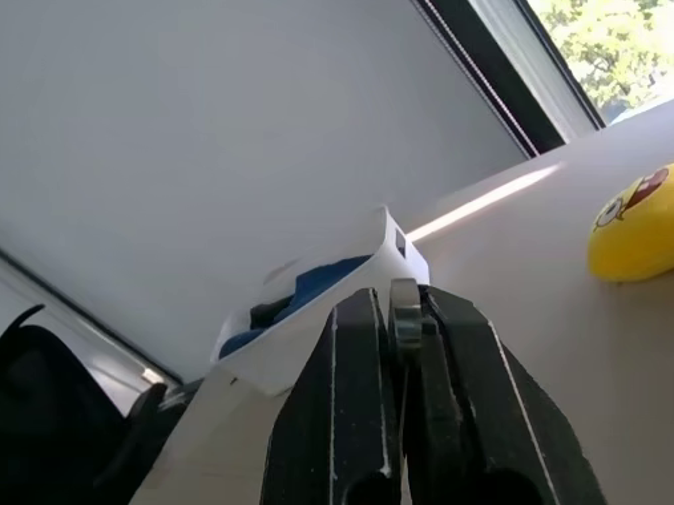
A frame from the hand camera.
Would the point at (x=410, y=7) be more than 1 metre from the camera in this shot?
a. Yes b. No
b. No
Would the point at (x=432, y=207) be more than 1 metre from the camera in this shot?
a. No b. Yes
a. No
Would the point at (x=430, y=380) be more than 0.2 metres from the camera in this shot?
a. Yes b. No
b. No
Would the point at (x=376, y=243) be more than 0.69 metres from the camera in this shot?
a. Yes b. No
b. No
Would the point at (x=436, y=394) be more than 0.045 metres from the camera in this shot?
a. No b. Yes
b. Yes
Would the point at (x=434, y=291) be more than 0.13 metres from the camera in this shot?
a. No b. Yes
a. No
